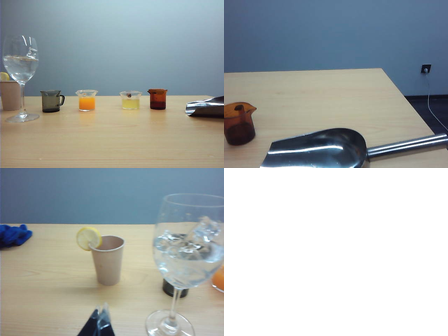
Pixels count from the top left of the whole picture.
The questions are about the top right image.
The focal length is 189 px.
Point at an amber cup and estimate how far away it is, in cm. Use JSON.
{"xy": [235, 123], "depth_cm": 32.6}
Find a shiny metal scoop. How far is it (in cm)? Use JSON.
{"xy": [322, 160], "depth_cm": 28.9}
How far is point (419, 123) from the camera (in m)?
0.401
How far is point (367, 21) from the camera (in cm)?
166.8
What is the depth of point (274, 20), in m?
1.573
